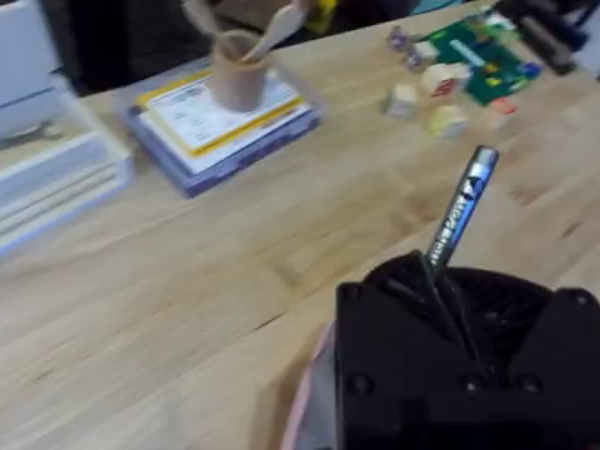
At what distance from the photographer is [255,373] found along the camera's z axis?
1.266ft

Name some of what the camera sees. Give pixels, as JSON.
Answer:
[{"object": "pen", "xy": [459, 211]}]

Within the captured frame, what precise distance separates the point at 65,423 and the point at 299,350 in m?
0.18

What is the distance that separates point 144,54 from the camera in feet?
5.07

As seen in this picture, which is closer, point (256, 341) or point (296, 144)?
point (256, 341)

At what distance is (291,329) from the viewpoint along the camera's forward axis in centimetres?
41.2

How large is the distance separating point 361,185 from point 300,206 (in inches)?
3.17

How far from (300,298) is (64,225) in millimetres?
221

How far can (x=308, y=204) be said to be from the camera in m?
0.48

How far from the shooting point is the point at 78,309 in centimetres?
38.6

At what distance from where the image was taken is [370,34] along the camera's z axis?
26.13 inches

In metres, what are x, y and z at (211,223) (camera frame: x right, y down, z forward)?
(-0.085, -0.002, 0.451)

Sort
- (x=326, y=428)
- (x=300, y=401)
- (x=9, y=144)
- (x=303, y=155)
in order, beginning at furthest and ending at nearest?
(x=303, y=155), (x=9, y=144), (x=300, y=401), (x=326, y=428)

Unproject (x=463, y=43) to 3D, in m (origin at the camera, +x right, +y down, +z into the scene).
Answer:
(0.252, -0.281, 0.691)

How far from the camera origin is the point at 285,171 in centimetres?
50.2

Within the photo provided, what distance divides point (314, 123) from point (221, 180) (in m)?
0.14

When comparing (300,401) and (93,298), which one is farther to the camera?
(93,298)

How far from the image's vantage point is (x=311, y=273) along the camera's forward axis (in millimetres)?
445
